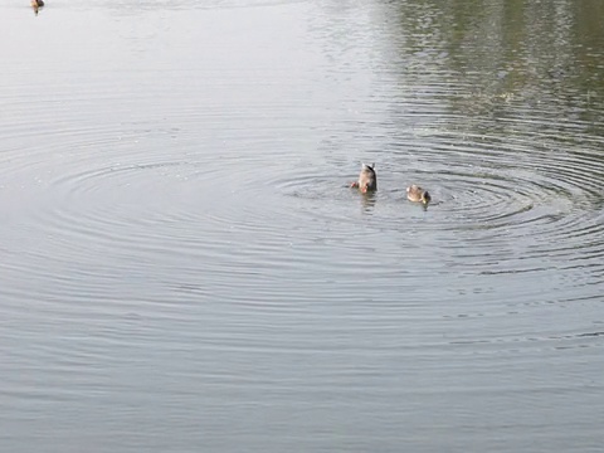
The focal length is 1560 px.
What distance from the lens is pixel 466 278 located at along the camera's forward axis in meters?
16.6

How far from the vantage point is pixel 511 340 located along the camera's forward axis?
14635 mm

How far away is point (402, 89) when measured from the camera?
89.5 feet

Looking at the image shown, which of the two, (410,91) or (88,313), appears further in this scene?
(410,91)

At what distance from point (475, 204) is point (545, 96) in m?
7.77

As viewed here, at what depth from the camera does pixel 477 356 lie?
14.2 meters

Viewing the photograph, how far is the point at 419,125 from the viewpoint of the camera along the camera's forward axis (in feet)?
79.3

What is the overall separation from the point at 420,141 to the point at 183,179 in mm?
3993

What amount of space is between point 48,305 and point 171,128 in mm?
8879

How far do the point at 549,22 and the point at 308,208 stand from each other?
1848 centimetres

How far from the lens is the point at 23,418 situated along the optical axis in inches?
505

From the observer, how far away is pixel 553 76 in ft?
94.4

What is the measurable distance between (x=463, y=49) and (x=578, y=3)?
863cm

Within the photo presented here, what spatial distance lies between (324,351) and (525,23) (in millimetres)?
22946

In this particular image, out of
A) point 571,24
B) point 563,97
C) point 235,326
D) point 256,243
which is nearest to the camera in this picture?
point 235,326

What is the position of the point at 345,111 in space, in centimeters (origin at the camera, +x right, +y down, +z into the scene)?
(71, -188, 2546)

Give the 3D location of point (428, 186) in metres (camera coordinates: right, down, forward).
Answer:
(1.65, -0.52, 20.32)

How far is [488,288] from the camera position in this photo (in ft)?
53.4

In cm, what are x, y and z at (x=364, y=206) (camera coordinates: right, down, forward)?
(77, -24, 1936)

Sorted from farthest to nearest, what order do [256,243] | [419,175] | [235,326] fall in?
[419,175] → [256,243] → [235,326]

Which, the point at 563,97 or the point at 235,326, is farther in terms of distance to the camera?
the point at 563,97

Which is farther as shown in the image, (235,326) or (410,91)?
(410,91)

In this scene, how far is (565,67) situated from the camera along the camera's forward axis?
97.7ft
